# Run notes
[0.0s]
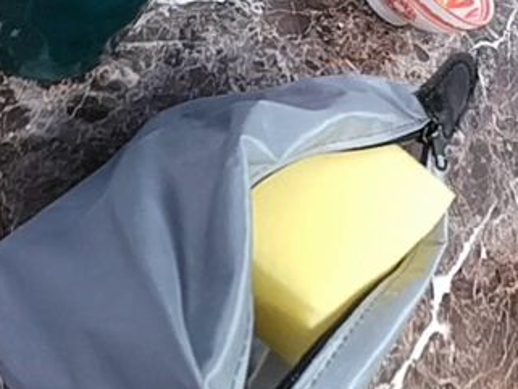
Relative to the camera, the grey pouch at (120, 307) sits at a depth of twelve centimetres.
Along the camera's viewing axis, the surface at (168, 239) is thirteen centimetres out.
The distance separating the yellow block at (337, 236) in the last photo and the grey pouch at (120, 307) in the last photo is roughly seven centimetres.
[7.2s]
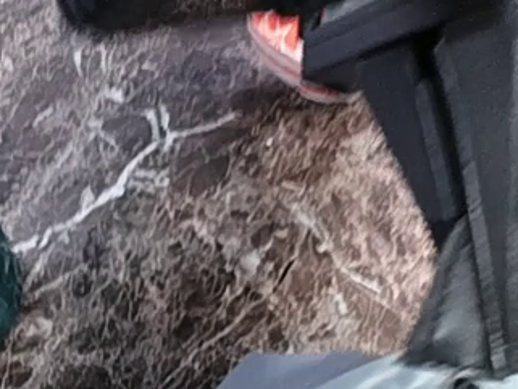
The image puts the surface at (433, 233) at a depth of twelve centimetres.
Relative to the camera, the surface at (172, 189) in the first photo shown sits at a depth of fourteen centimetres.
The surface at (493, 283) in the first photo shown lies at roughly thirty-five centimetres from the camera.
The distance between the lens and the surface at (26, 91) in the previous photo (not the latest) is twenty-three centimetres.
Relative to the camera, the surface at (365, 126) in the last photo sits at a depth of thirty-four centimetres.
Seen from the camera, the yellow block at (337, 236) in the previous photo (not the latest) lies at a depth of seventeen centimetres.
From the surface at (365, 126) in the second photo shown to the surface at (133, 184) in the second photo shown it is fifteen centimetres.
